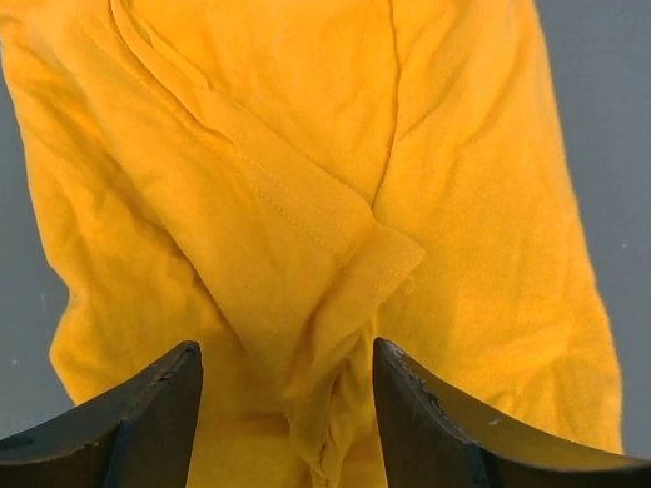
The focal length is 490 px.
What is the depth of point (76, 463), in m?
0.064
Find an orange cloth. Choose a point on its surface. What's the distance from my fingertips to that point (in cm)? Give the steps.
Where the fingertips would meet: pixel (284, 353), depth ≈ 14.9 cm
Orange cloth: pixel (284, 177), depth ≈ 15.3 cm
Ahead = object depth − fingertip depth = 15.3 − 14.9 = 0.4 cm
Right of the fingertips ≈ 0.0 cm
Down from the fingertips ≈ -5.4 cm
Straight-line distance = √(ahead² + right² + down²) = √(0.4² + 0.0² + (-5.4)²) = 5.4 cm
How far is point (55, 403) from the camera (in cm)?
16.4
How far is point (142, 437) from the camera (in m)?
0.090
